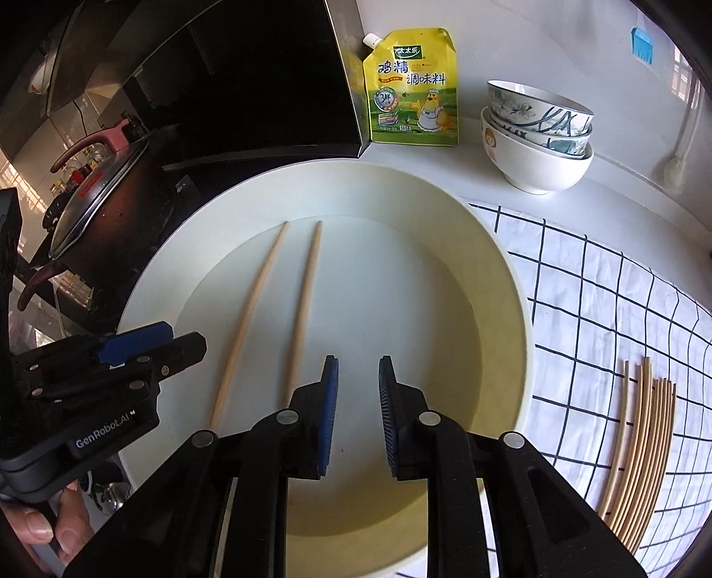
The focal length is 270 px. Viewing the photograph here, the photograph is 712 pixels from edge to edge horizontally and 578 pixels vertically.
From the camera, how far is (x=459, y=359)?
166 millimetres

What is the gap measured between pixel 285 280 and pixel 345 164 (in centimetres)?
10.7

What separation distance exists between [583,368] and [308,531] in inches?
9.19

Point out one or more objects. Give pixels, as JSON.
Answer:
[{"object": "checked cloth", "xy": [601, 311]}]

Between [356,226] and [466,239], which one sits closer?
[466,239]

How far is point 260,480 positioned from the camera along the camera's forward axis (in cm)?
5.1

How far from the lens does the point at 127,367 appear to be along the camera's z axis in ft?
0.279

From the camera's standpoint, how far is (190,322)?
22.2cm

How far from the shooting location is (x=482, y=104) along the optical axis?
10.39 inches

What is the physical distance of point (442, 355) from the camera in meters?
0.170

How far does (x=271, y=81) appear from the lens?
27.0cm

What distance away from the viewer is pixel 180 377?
0.645 ft

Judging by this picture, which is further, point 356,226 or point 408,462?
point 356,226

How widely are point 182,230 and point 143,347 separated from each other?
12.1 centimetres

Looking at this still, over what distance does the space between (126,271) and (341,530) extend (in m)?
0.328

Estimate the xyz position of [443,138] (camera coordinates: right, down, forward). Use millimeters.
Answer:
(117, -225, 313)

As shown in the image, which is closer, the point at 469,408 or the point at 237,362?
the point at 469,408

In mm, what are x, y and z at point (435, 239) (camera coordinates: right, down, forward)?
(58, -48, 194)
